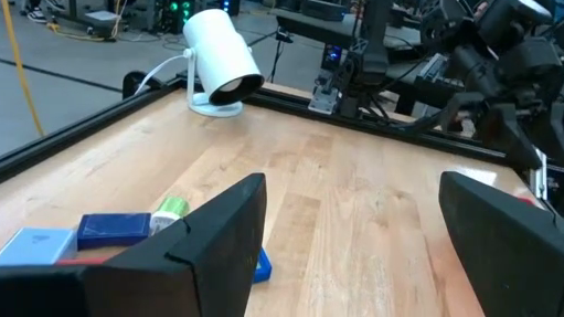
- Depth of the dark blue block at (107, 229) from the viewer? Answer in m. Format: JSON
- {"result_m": 0.341}
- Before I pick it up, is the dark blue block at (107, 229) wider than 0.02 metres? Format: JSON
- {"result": true}
